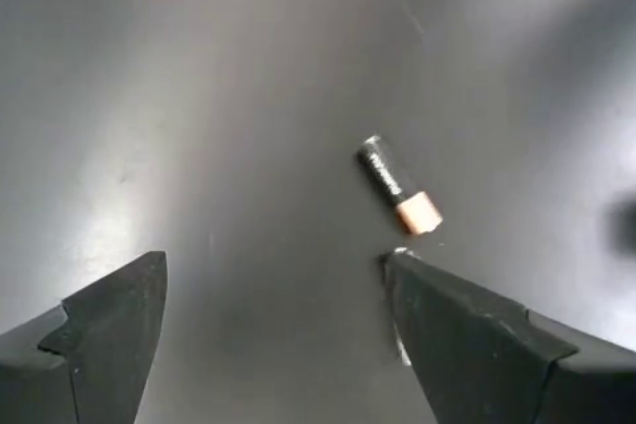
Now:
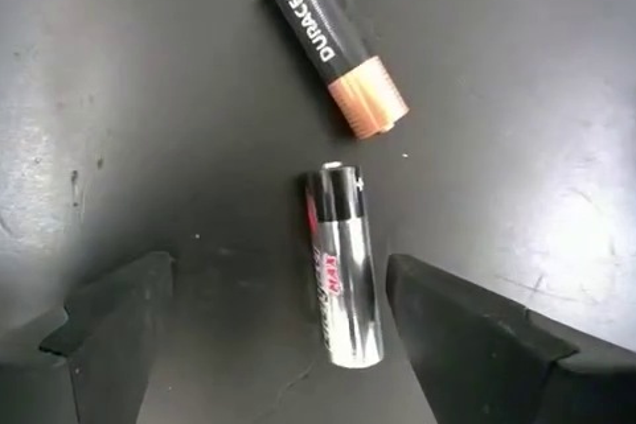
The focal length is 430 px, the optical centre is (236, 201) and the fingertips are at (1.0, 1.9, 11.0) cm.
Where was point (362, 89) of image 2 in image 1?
[415, 207]
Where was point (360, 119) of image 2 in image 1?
[414, 224]
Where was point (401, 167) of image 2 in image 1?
[440, 250]
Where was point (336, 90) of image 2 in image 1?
[400, 209]
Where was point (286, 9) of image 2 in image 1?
[372, 168]
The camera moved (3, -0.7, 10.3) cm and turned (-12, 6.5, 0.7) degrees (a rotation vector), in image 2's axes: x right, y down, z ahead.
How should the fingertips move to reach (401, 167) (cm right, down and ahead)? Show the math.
In image 1: (440, 250)
Lens distortion: too large to triangulate
Depth by eye ≈ 12.9 cm
Right of the camera = (x − centre x) × depth ÷ focal length = (401 − 236) × 12.9 ÷ 430 = 5.0 cm
Down from the camera = (y − centre y) × depth ÷ focal length = (167 − 201) × 12.9 ÷ 430 = -1.0 cm
Offset = (right, down, depth) − fingertips = (5.0, -1.0, 12.9) − (1.0, 1.9, 11.0) = (4.0, -2.9, 1.9) cm
Between the fingers? no
